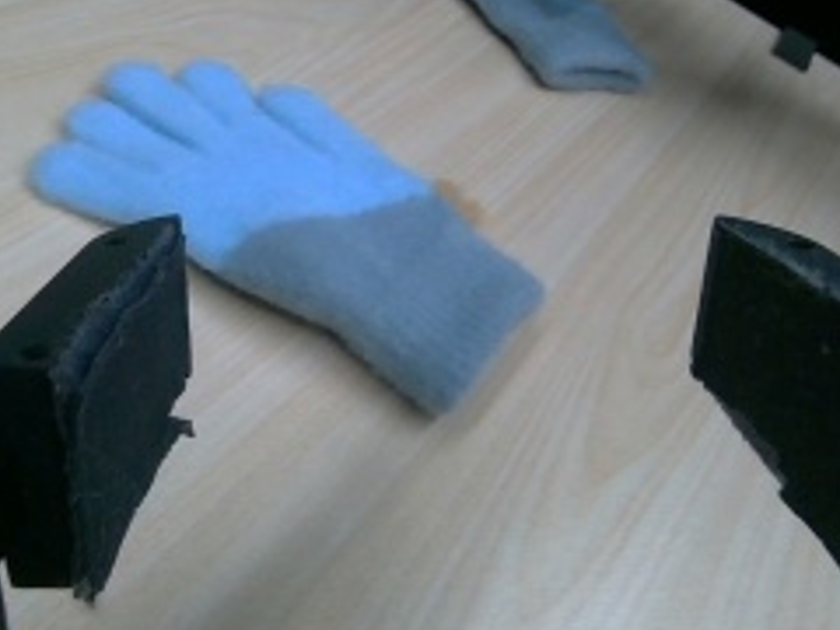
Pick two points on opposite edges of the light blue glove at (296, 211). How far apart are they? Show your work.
True size ≈ 13.1 cm
Edge pixels: (94, 99), (513, 332)
Size in pixels = √((513 − 94)² + (332 − 99)²) = 479 px
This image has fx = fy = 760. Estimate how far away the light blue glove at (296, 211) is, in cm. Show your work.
Depth = focal length × true size / size in pixels = 760 × 13.1 / 479 = 20.8 cm
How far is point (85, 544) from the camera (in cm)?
7.0
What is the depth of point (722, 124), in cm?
33.8
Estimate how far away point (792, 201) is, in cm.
31.1
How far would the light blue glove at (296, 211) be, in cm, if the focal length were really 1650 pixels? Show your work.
Depth = focal length × true size / size in pixels = 1650 × 13.1 / 479 = 45.1 cm
